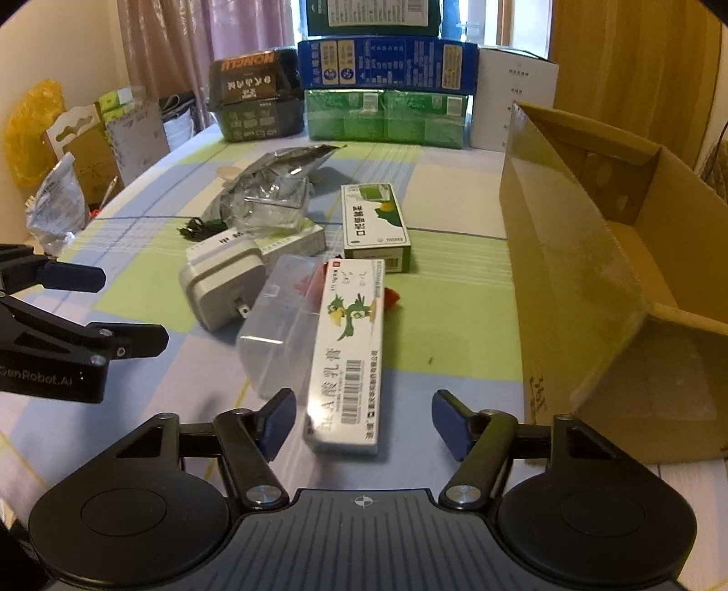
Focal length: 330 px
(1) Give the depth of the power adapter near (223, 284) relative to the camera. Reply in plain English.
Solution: The estimated depth of the power adapter near (223, 284) from the camera is 0.218 m.
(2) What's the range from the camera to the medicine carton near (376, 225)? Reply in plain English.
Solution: The range from the camera to the medicine carton near (376, 225) is 0.294 m.
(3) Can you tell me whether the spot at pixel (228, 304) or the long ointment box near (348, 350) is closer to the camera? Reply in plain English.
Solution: Comparing the spot at pixel (228, 304) with the long ointment box near (348, 350), the nearer to the camera is the long ointment box near (348, 350).
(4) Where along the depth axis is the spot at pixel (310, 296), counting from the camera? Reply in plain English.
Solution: From where the picture was taken, the spot at pixel (310, 296) is about 0.204 m away.
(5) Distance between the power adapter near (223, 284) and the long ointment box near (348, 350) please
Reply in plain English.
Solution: The vector from the power adapter near (223, 284) to the long ointment box near (348, 350) has a length of 0.098 m.
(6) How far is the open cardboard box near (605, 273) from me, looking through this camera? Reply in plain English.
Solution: The camera sees the open cardboard box near (605, 273) at a depth of 0.109 m.
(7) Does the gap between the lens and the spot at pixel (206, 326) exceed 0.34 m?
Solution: No
